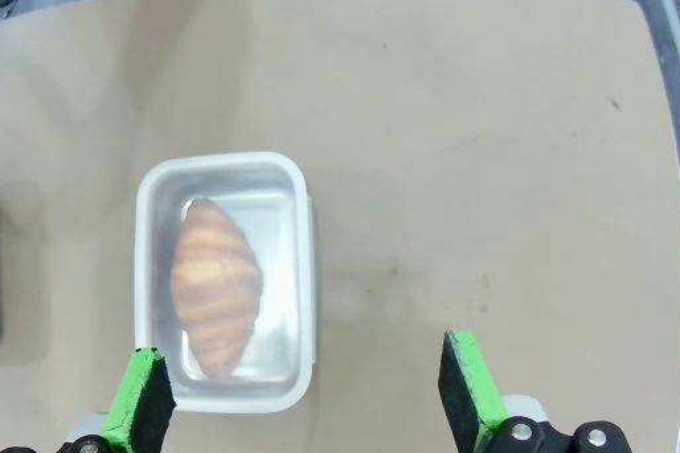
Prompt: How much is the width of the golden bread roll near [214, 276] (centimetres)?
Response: 7.1 centimetres

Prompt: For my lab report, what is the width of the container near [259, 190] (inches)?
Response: 5.3 inches

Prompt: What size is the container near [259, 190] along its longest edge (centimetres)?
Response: 19.5 centimetres

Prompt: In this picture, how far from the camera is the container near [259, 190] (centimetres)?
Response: 40.2 centimetres

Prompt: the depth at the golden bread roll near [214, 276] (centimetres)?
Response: 35.8 centimetres

